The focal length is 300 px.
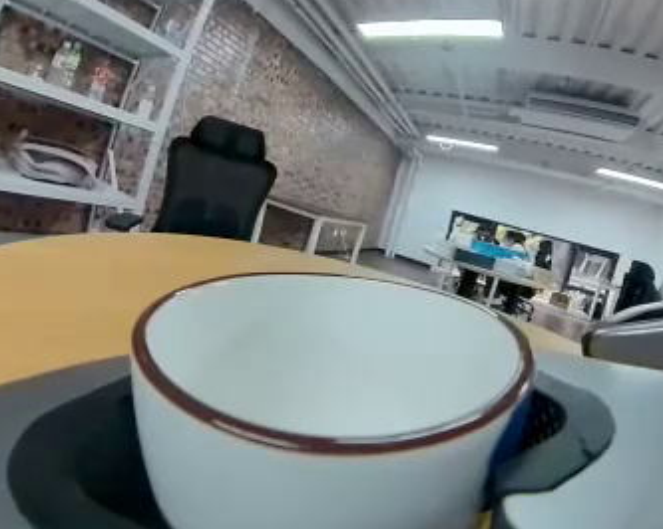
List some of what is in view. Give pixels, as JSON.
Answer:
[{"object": "cup", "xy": [331, 410]}]

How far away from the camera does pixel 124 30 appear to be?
942 millimetres

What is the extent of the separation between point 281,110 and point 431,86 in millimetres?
2475

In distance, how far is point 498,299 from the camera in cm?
392.9

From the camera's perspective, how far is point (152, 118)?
1.743 m

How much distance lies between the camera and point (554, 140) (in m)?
3.960

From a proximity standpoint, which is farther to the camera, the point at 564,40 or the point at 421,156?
the point at 421,156

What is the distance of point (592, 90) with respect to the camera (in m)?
2.433

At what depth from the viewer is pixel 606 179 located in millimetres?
3841

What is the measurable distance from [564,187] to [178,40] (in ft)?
19.345

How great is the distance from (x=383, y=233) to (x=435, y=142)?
6.761 ft

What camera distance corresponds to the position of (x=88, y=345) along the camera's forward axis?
218 millimetres

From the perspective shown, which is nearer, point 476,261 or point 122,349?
point 122,349

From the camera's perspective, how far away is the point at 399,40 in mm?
2656

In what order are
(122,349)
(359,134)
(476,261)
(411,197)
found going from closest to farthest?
(122,349) < (476,261) < (359,134) < (411,197)

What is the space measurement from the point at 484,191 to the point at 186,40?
17.135ft

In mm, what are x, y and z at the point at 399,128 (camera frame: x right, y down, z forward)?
(1275, -2481, 5077)

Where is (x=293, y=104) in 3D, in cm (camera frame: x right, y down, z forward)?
(-40.8, -168.5, 286.0)
